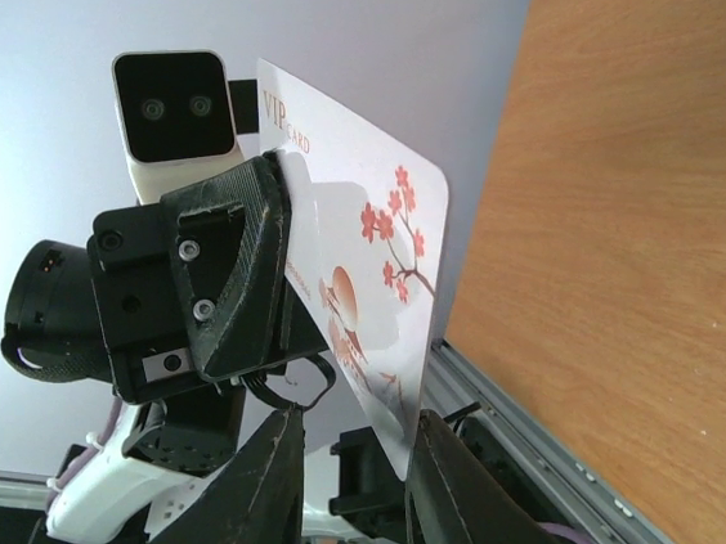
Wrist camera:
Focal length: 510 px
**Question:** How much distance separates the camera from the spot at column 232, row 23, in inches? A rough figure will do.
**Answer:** 24 in.

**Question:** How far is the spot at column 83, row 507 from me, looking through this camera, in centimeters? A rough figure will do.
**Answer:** 38 cm.

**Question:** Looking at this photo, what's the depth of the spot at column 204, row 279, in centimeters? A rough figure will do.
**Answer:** 16 cm.

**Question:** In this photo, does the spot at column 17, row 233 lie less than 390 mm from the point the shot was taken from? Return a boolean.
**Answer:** False

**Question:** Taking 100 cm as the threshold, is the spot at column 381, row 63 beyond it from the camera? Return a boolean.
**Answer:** False

